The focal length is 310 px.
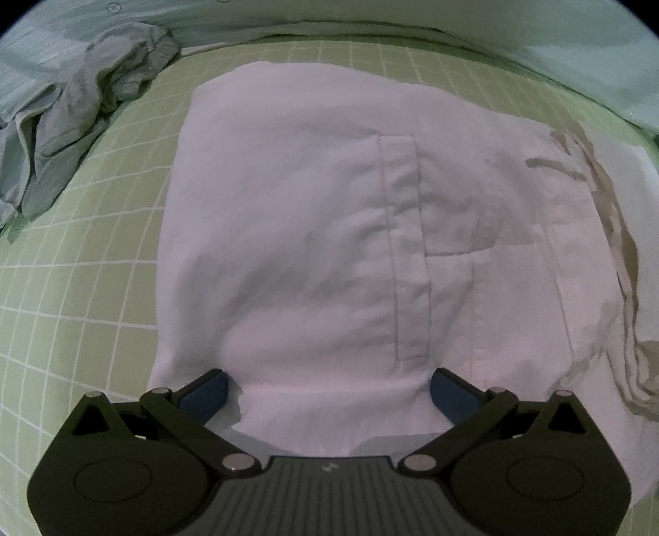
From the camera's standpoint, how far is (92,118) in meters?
0.224

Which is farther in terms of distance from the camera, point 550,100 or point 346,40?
point 346,40

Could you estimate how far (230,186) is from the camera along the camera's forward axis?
12.5 cm

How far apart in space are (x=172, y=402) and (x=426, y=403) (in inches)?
4.19

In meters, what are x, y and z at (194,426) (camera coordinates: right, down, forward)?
(-0.036, 0.035, 0.074)

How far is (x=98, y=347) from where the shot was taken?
6.24 inches

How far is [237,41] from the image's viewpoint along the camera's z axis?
0.300 meters

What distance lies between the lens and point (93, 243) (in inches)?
7.46

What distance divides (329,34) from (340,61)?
8.9 centimetres

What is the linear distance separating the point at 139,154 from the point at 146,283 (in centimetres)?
14.6

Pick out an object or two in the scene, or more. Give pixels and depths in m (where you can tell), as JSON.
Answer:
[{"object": "pale wall", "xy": [370, 16]}, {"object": "beige cloth", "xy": [618, 256]}, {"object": "white shirt", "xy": [321, 230]}, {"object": "crumpled grey garment", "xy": [78, 115]}, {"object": "green gridded mat", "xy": [82, 256], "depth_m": 0.186}]

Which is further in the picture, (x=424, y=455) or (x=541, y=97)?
(x=541, y=97)

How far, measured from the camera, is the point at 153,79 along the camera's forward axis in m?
0.282

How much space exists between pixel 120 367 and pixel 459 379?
183 mm

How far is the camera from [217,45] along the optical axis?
30.3cm

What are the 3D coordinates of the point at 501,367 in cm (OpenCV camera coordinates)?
(8.4, 3.3, 12.8)

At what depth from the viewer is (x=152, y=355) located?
156 millimetres

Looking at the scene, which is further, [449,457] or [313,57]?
[313,57]
